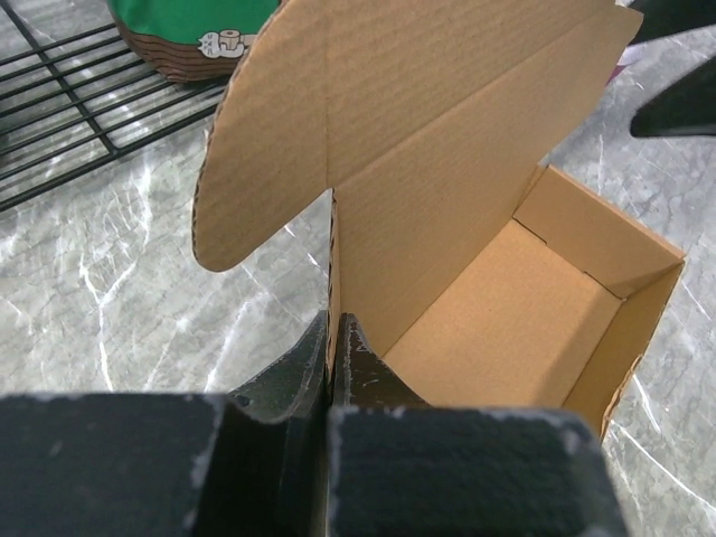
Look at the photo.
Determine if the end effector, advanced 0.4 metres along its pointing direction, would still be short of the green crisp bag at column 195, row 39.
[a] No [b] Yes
a
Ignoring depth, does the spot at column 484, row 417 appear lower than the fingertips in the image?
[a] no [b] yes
b
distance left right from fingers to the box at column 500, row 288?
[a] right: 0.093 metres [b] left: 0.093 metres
a
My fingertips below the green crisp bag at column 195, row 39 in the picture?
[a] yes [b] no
a
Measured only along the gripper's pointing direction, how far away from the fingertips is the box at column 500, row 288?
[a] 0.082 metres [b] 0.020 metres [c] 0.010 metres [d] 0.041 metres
a
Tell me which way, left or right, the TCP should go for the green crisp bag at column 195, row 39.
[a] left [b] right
a
